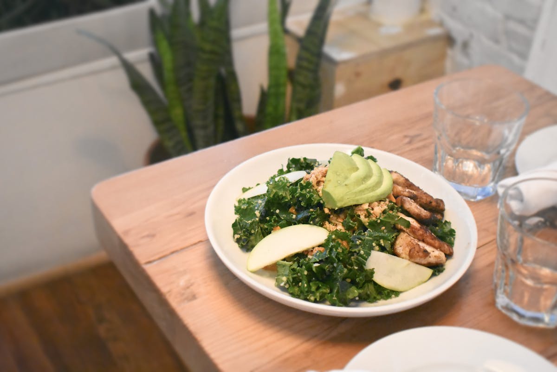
(1) Need to know how long the salad on plate is before moving on.
A) 8in
B) 5in
C) 18in
D) 12in
Solution: A
(2) Need to know how long the apple slice wedge at (x=285, y=244) is before moving on. Report lengths in inches.
Solution: 3in
(3) Need to know how long the glass of water at (x=475, y=133) is before moving on.
A) 2in
B) 8in
C) 5in
D) 3in
Solution: C
(4) The glass of water at (x=475, y=133): how wide?
A) 1in
B) 2in
C) 4in
D) 7in
Solution: C
(5) Need depth of the avocado slice at (x=354, y=182) from the camera.
A) 19in
B) 31in
Solution: B
(6) Judging by the image, how wide do you think the apple slice wedge at (x=285, y=244) is, in inches?
Solution: 1in
